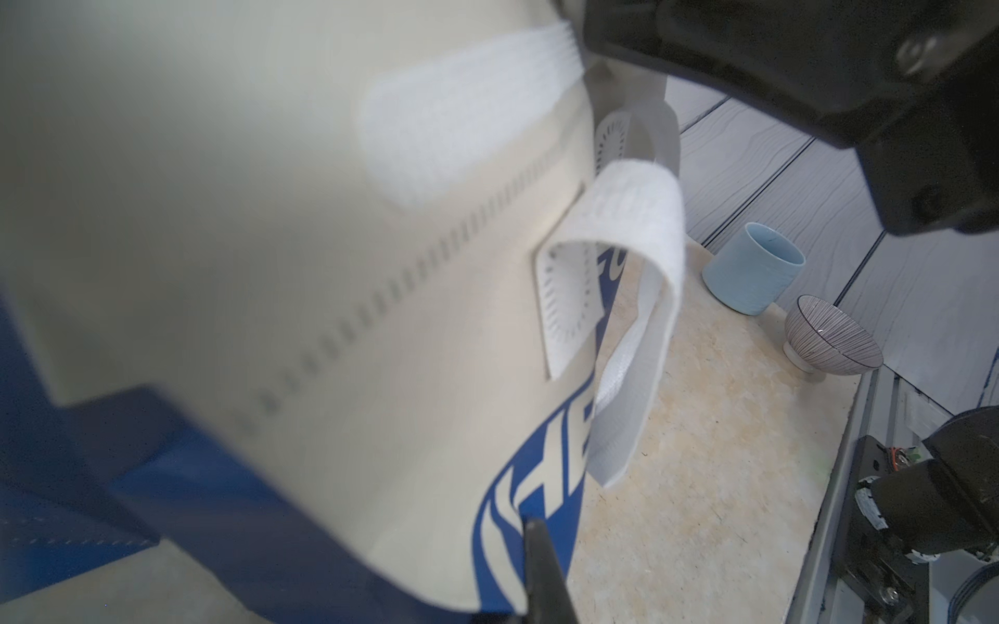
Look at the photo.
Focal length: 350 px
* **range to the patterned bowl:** 41.2 cm
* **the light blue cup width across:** 12.3 cm
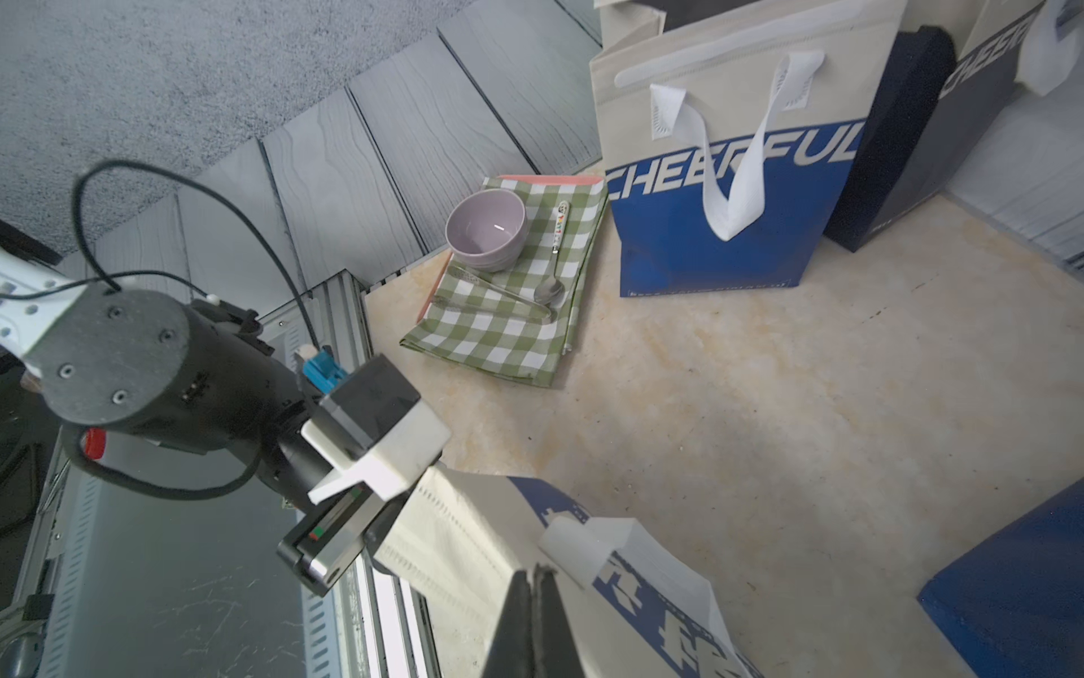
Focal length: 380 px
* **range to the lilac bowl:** 54.6 cm
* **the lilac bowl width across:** 11.0 cm
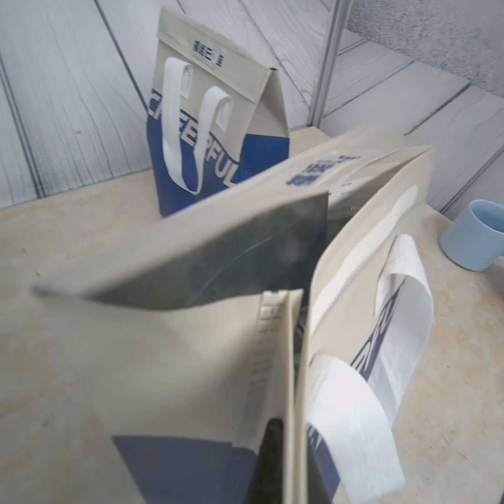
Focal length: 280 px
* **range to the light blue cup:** 47.6 cm
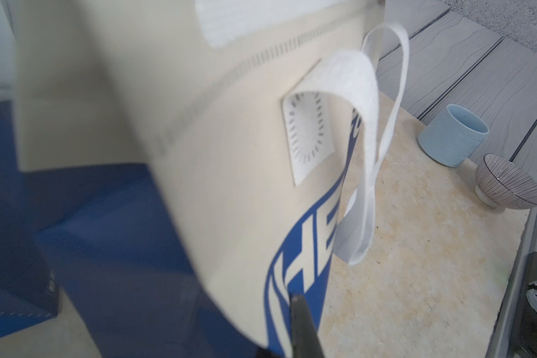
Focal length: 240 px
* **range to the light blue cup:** 47.3 cm
